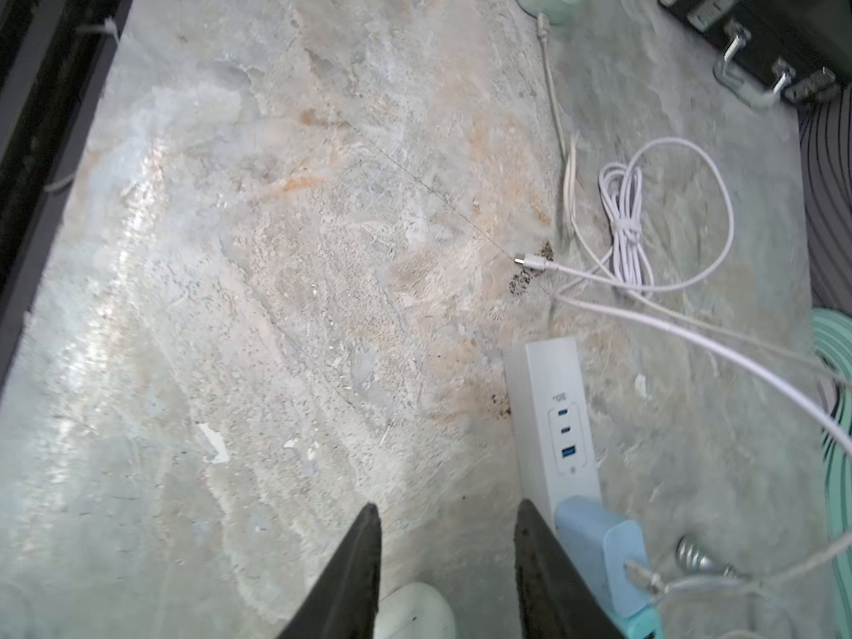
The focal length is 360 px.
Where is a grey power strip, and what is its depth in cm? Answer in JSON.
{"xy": [542, 365], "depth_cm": 23.5}
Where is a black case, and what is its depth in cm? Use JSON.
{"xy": [801, 32], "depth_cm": 40.2}
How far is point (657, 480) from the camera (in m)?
0.31
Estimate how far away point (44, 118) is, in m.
0.18
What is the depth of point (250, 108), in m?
0.21
